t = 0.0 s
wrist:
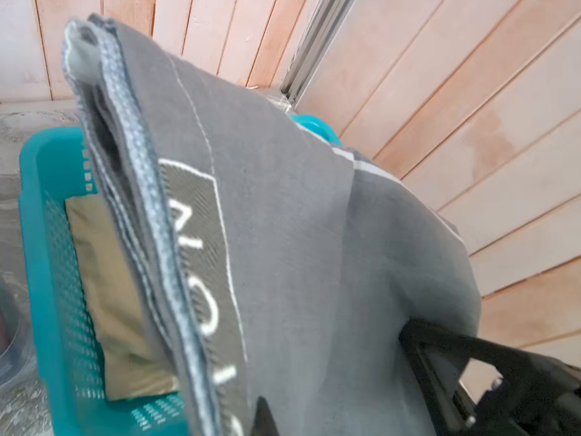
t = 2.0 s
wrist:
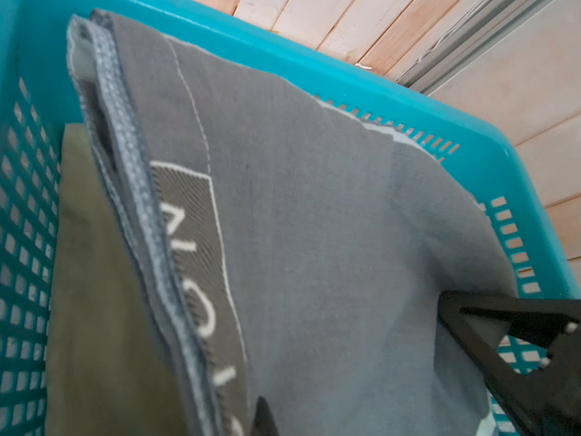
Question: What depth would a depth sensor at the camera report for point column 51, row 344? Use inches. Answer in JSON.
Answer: {"value_in": 5.6}

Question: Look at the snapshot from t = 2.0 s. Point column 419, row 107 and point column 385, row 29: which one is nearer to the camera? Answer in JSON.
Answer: {"value": "point column 419, row 107"}

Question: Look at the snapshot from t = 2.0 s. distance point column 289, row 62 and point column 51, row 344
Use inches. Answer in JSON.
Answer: {"value_in": 6.9}

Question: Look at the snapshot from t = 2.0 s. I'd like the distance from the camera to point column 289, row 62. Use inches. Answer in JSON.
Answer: {"value_in": 6.9}

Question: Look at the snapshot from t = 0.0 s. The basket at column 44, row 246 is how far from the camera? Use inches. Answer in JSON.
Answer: {"value_in": 8.8}

